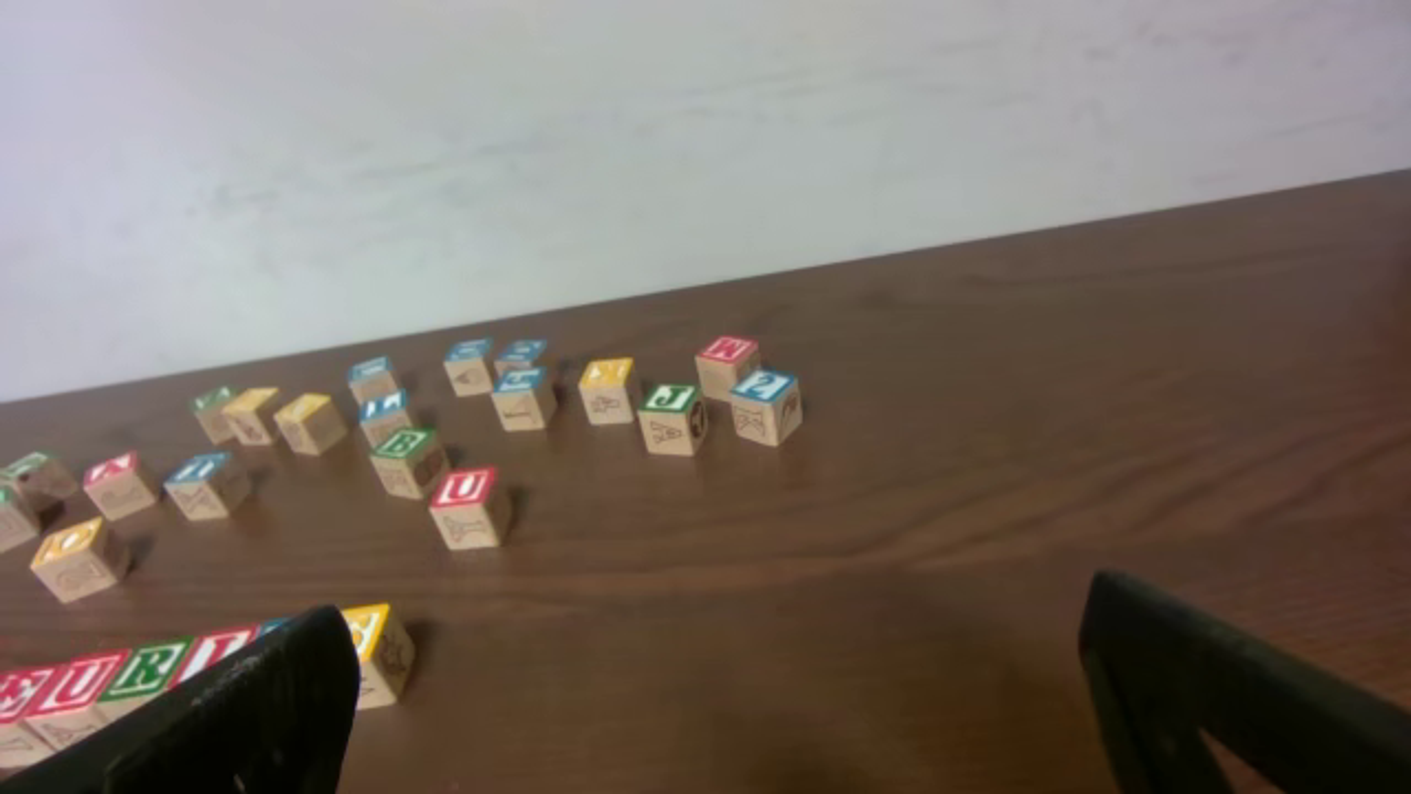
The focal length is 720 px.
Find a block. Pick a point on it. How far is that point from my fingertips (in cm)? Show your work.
Where the fingertips would meet: at (696, 656), depth: about 9.5 cm
Block: at (384, 649), depth: about 30.0 cm
Forward = object depth - fingertip depth = 30.0 - 9.5 = 20.5 cm
Right of the fingertips: about -13.2 cm
Down from the fingertips: about 7.3 cm
Straight-line distance = sqrt(forward^2 + right^2 + down^2) = sqrt(20.5^2 + (-13.2)^2 + 7.3^2) = 25.5 cm
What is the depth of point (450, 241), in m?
0.606
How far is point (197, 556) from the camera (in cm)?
41.8
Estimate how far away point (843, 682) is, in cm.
27.3
